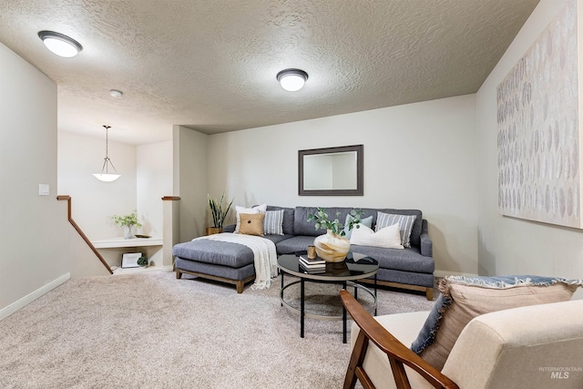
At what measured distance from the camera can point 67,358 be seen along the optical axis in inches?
63.9

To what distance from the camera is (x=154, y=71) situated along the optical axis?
2.50 metres

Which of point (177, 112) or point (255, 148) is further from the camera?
point (255, 148)

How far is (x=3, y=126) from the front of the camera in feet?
7.03

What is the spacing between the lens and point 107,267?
12.6 ft

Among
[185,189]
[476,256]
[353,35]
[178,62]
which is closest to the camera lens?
[353,35]

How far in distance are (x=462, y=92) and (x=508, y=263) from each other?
6.84 ft

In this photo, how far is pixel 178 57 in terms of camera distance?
227 cm

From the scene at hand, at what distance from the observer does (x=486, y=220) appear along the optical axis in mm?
2705

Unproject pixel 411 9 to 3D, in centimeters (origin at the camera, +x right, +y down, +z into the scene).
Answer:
(83, -128, 168)

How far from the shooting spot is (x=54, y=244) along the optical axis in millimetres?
2869

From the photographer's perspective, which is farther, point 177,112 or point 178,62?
point 177,112

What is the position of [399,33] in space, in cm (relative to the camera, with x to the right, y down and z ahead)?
(85, -127, 192)

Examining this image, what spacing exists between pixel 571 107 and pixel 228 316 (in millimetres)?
2725

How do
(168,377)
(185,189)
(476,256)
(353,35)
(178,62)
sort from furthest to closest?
(185,189) > (476,256) > (178,62) > (353,35) > (168,377)

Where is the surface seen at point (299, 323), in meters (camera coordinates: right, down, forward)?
(0.07, 1.10, 2.07)

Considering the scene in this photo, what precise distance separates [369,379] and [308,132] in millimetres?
3582

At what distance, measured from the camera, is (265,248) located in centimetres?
313

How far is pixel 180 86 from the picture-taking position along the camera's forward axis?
9.25 feet

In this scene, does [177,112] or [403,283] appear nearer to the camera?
[403,283]

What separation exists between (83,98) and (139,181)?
3209 mm

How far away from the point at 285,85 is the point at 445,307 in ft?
7.92

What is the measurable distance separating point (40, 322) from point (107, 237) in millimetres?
4025
